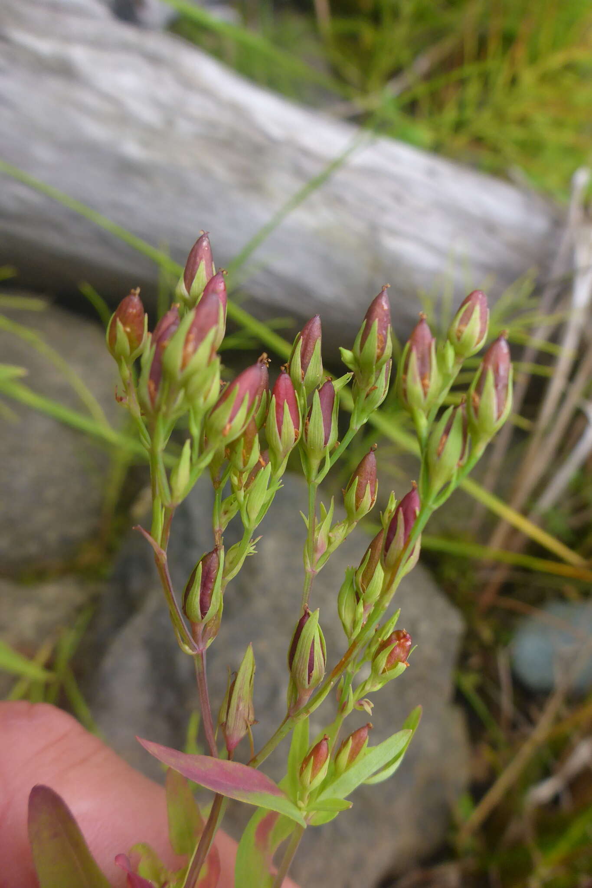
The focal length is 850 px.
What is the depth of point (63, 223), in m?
0.257
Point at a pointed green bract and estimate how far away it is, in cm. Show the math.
Pixel: (366, 766)
Edges: (318, 801), (410, 731)
Size in the image = sqrt((410 - 318)^2 + (801 - 731)^2) = 116 px
True size: about 1.1 cm
Depth = focal length * true size / size in the image = 850 * 1.1 / 116 = 8.1 cm
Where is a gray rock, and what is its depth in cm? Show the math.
Pixel: (270, 621)
Edges: (121, 565), (451, 799)
Size in the image = sqrt((451 - 121)^2 + (799 - 565)^2) = 405 px
True size: about 9.5 cm
Depth = focal length * true size / size in the image = 850 * 9.5 / 405 = 19.9 cm
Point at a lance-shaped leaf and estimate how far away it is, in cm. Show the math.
Pixel: (227, 780)
Edges: (139, 741), (303, 819)
Size in the image = sqrt((303 - 139)^2 + (819 - 741)^2) = 182 px
True size: about 1.6 cm
Depth = focal length * true size / size in the image = 850 * 1.6 / 182 = 7.5 cm
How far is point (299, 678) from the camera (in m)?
0.077
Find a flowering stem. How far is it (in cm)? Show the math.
Pixel: (353, 646)
Edges: (256, 767), (433, 506)
Size in the image = sqrt((433 - 256)^2 + (767 - 506)^2) = 315 px
True size: about 2.8 cm
Depth = focal length * true size / size in the image = 850 * 2.8 / 315 = 7.6 cm
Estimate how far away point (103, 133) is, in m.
0.246
